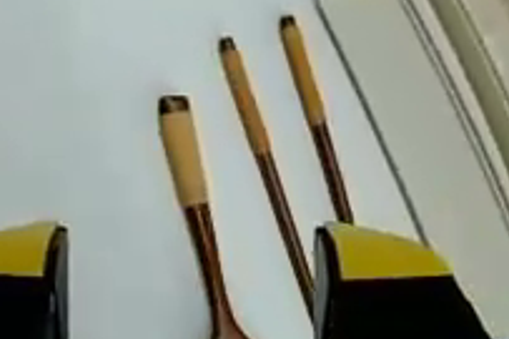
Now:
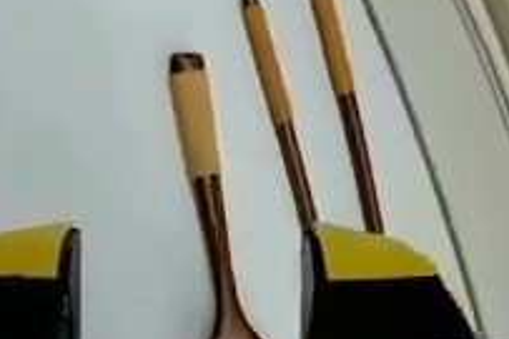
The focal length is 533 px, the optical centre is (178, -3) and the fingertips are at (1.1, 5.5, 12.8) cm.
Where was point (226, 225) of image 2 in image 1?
[217, 248]
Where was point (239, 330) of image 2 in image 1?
[234, 338]
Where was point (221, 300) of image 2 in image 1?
[217, 313]
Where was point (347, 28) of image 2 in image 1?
[317, 65]
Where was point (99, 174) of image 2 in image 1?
[98, 207]
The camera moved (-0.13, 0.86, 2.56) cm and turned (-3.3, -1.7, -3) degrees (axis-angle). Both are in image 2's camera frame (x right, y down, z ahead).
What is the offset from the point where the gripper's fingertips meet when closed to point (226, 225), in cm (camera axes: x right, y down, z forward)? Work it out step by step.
Same point in image 1: (217, 248)
Lens distortion: too large to triangulate
Depth by eye ≈ 20.3 cm
Right of the camera ≈ 2.0 cm
Down from the camera ≈ 9.3 cm
From the fingertips = (right, down, depth) - fingertips = (2.0, 9.3, 20.3) - (1.1, 5.5, 12.8) = (0.9, 3.8, 7.5) cm
Is that point where the fingertips would close? no
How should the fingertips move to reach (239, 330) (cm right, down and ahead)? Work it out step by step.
Same point in image 1: (234, 338)
Lens distortion: too large to triangulate
Depth by eye ≈ 18.0 cm
Right of the camera ≈ 2.4 cm
Down from the camera ≈ 13.2 cm
From the fingertips = (right, down, depth) - fingertips = (2.4, 13.2, 18.0) - (1.1, 5.5, 12.8) = (1.3, 7.7, 5.2) cm
Is that point where the fingertips would close? no
